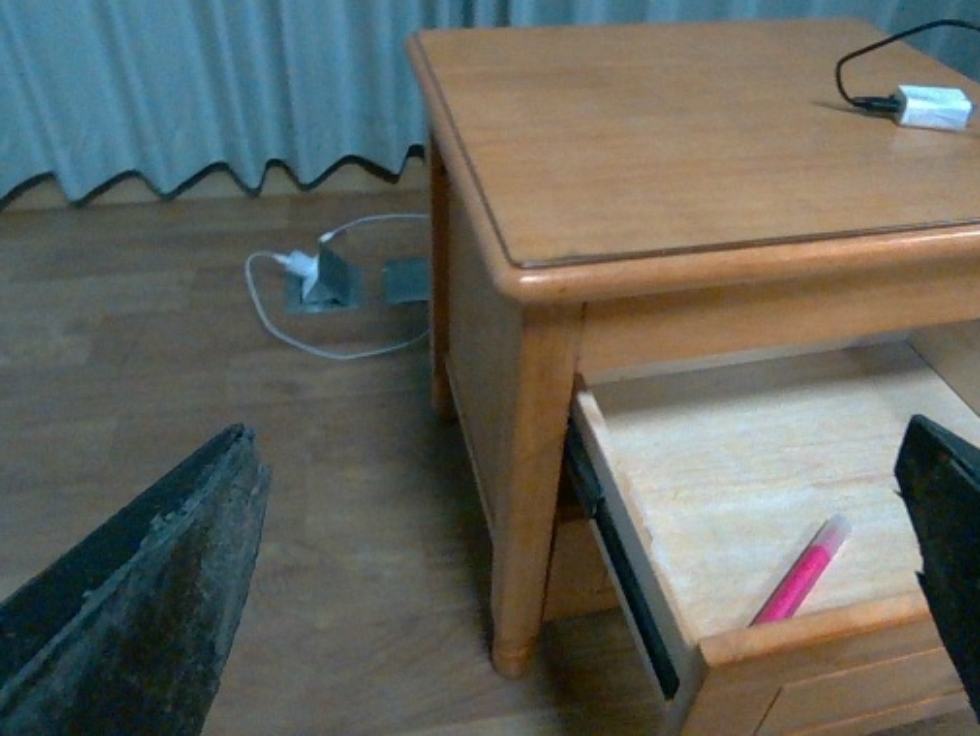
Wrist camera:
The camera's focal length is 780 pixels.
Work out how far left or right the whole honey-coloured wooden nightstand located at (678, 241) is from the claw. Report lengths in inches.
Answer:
For the whole honey-coloured wooden nightstand located at (678, 241): 4.0 inches to the right.
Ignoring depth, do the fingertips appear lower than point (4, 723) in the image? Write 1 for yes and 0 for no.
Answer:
0.
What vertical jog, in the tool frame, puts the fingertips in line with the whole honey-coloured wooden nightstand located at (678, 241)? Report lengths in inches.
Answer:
The TCP, moving up or down in the gripper frame to center on the whole honey-coloured wooden nightstand located at (678, 241), needs to go 5.1 inches down.
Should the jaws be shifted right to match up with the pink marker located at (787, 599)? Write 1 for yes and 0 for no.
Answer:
1
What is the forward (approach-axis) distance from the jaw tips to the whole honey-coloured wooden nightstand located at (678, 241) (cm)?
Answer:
33.9 centimeters along the approach axis.
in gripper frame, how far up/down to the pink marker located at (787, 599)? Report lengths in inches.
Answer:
The gripper's vertical error to the pink marker located at (787, 599), expressed in its own frame, is 12.7 inches down.
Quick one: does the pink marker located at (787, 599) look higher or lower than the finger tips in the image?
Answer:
In the image, the pink marker located at (787, 599) appears lower than the finger tips.
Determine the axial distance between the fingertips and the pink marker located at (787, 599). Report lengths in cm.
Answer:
23.9 centimeters from the fingertips.
